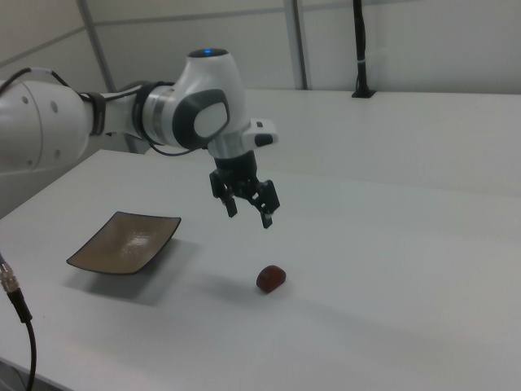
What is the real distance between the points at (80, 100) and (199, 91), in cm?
20.0
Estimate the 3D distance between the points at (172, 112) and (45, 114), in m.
0.21
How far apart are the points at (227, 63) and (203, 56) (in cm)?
3.9
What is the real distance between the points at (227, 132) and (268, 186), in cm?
13.1
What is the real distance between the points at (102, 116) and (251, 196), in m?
0.31
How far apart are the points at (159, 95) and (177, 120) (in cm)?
6.1
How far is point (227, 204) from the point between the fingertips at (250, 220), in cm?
5.6
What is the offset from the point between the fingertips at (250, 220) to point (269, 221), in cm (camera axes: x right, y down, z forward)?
3.7, -0.1, -4.7
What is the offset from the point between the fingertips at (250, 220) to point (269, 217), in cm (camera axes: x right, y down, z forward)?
3.8, -0.7, -4.7
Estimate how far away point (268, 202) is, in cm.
90.6
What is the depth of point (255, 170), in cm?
91.3
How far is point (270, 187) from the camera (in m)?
0.91
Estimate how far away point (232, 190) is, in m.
0.95
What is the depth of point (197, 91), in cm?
76.2
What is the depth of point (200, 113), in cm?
75.2
